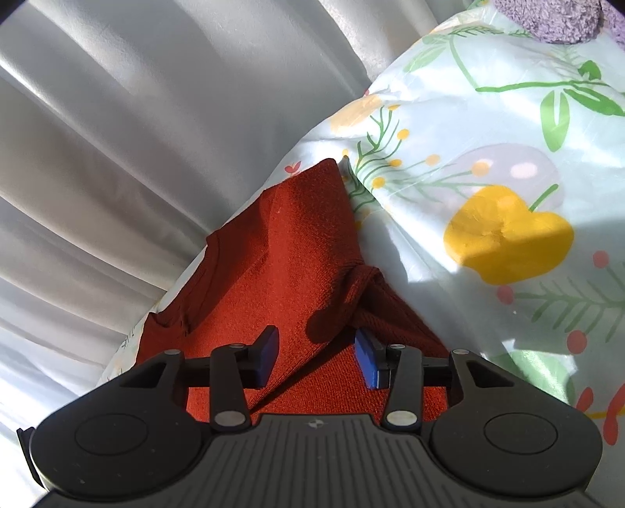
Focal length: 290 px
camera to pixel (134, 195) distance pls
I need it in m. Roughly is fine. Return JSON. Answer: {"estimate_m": 0.38}
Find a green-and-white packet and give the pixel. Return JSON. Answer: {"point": null}
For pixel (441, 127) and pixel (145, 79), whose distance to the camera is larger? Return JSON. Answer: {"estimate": "pixel (145, 79)"}
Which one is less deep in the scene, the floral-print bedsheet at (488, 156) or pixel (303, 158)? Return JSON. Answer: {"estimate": "floral-print bedsheet at (488, 156)"}
